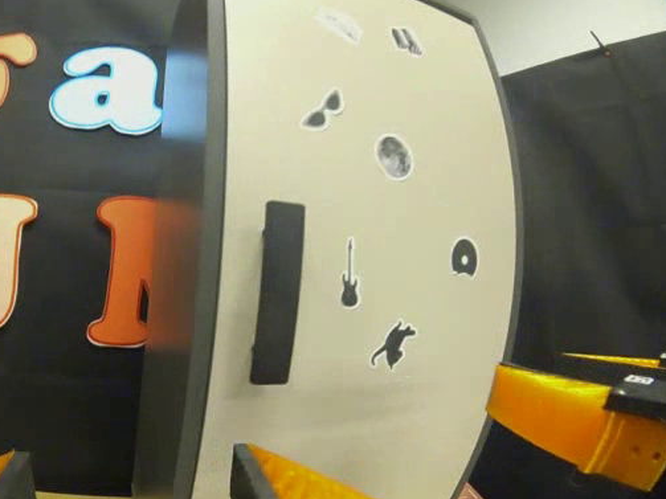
distance from the point at (121, 113) to the point at (95, 414)? In centimeters, please. 68.8 centimeters
distance from the point at (462, 180) to the point at (190, 113)? In centimeters, please. 30.8 centimeters
distance from the point at (154, 298) to the point at (376, 467)? In centimeters, please. 39.9 centimeters
